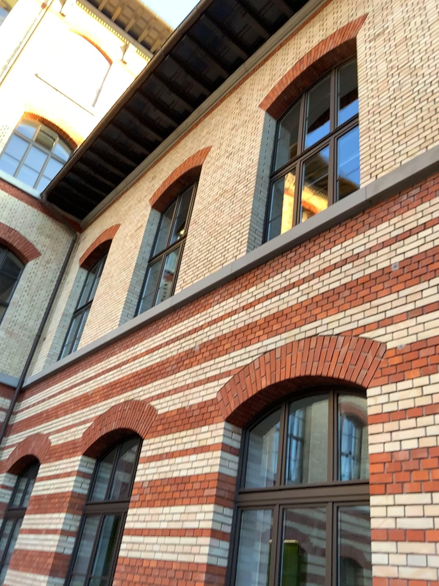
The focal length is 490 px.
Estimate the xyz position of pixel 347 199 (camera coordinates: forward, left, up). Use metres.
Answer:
(4.85, -1.28, 0.87)

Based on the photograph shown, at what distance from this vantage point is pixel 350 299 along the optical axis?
14.3 ft

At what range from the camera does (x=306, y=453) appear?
4.32 meters

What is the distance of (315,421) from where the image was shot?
14.3 ft

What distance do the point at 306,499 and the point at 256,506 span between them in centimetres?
60

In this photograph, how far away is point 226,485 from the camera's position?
4.66 m

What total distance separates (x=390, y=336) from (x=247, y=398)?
1646mm

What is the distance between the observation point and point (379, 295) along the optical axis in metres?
4.09

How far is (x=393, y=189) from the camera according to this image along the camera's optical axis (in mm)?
4492

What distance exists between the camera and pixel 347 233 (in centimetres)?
478

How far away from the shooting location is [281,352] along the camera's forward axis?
484 centimetres

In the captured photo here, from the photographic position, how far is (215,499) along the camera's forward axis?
184 inches

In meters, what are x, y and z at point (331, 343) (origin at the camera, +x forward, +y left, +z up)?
(4.34, -1.01, -0.50)

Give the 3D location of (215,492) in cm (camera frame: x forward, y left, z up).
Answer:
(470, 4, -198)

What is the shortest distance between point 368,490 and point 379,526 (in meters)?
0.25

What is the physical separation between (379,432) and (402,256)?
1456mm
